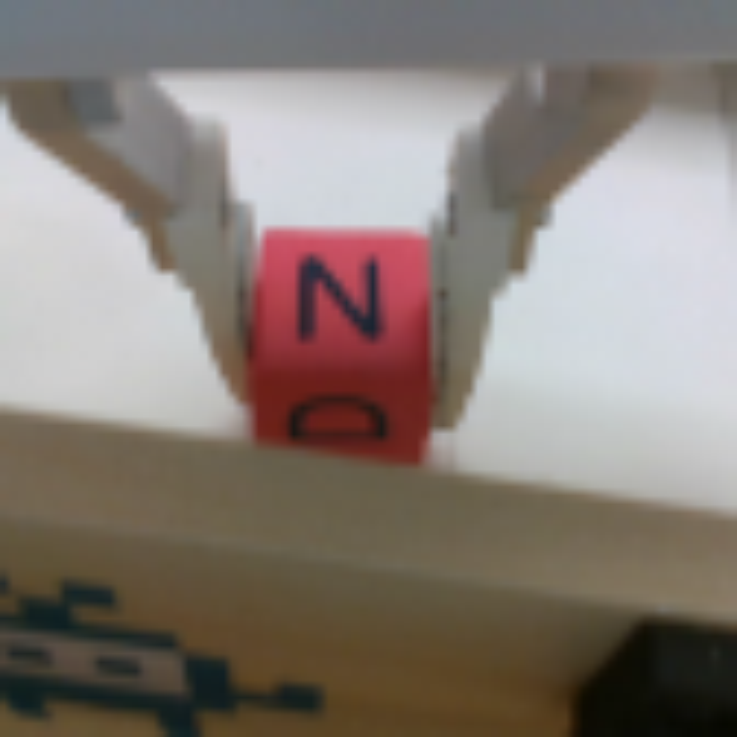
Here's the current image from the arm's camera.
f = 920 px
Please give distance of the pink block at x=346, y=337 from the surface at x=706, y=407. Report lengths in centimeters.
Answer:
approx 8.9 centimeters
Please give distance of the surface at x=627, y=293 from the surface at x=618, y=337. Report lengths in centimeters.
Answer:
approx 1.5 centimeters
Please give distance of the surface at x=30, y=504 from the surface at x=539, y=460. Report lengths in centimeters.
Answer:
approx 12.1 centimeters
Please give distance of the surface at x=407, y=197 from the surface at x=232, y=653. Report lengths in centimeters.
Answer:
approx 13.9 centimeters
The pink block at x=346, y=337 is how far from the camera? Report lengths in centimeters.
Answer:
About 20.0 centimeters.
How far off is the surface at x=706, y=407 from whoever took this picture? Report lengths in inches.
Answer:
Around 8.7 inches.
